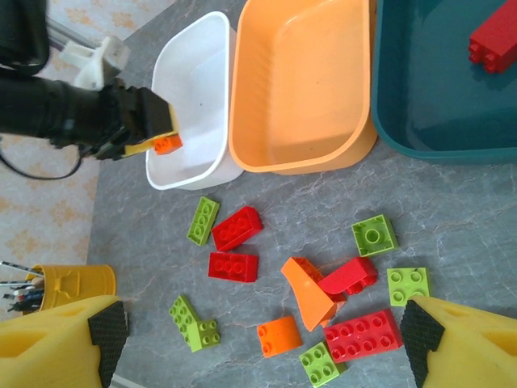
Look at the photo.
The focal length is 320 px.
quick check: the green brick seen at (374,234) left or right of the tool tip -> Right.
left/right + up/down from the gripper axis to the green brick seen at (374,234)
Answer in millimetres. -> Right by 105 mm, down by 93 mm.
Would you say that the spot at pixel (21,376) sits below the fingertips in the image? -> Yes.
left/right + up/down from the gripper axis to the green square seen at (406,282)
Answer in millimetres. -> Right by 123 mm, down by 114 mm.
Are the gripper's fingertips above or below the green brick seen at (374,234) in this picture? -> Below.
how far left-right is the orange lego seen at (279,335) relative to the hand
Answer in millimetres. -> Right by 17 mm.
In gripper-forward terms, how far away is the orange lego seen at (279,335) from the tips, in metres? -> 0.159 m.
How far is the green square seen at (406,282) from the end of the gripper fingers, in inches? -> 8.5 in.
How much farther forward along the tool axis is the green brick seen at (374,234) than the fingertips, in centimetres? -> 17.9 cm.
